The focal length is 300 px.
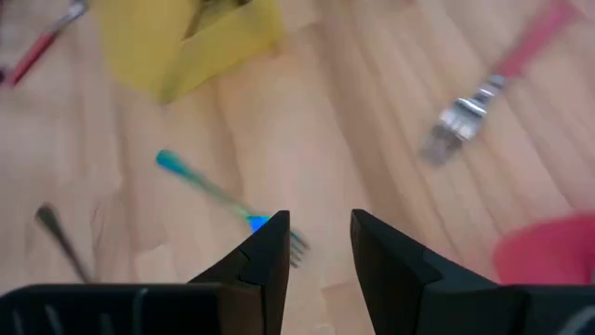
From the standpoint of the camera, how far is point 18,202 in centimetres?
37.5

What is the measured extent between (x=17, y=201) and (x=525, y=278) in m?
0.55

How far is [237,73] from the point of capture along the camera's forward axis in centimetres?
34.3

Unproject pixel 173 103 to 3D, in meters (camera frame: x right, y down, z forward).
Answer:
(-0.145, -0.077, 0.355)

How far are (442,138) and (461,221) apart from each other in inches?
2.83

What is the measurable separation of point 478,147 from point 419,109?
0.198 ft

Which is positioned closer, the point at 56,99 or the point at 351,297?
the point at 351,297

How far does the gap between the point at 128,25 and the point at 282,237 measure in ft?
1.49

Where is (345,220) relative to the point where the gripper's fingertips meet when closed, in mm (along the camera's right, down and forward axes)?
(34, 27, 162)

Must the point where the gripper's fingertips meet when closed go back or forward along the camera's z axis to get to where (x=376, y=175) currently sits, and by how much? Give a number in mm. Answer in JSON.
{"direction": "forward", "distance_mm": 166}

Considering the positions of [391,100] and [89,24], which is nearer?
[391,100]

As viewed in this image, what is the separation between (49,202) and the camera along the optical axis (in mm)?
363

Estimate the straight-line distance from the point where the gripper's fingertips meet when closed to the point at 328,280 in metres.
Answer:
0.17

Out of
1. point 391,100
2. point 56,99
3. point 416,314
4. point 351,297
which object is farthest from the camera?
point 56,99

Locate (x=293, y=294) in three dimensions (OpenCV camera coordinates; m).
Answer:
(-0.002, 0.110, 0.265)

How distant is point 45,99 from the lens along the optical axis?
1.362 feet

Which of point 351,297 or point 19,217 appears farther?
point 19,217

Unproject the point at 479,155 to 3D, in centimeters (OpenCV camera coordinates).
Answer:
(15.8, -1.2, 25.8)

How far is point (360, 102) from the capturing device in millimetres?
297

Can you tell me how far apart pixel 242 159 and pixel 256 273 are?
0.26m

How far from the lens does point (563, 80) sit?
0.843ft

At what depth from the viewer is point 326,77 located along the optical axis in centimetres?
31.4

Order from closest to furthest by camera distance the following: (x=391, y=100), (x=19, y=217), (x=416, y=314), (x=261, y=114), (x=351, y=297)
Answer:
(x=416, y=314) → (x=351, y=297) → (x=391, y=100) → (x=261, y=114) → (x=19, y=217)

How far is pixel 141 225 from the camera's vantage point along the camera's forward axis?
0.32 metres

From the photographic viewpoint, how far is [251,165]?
309 mm

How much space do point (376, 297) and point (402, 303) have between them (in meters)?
0.02

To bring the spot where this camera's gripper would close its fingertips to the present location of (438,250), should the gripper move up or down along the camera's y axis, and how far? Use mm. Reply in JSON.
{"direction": "down", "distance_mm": 49}
